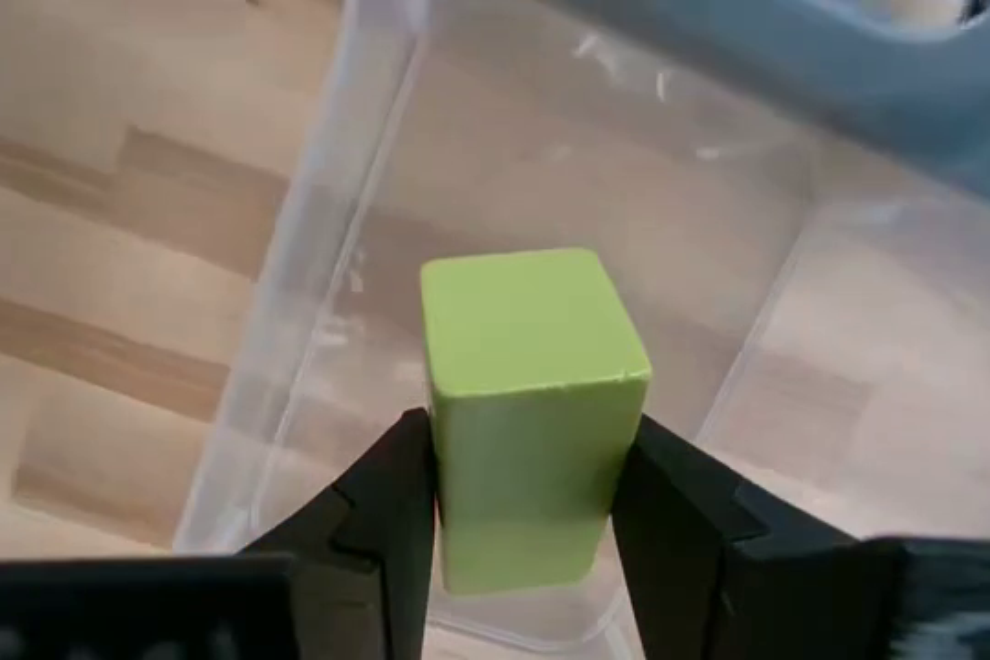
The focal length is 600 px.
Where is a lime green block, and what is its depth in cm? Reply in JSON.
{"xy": [538, 367], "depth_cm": 7.9}
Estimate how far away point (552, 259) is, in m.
0.096
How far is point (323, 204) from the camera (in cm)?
15.9
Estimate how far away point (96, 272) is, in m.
0.160
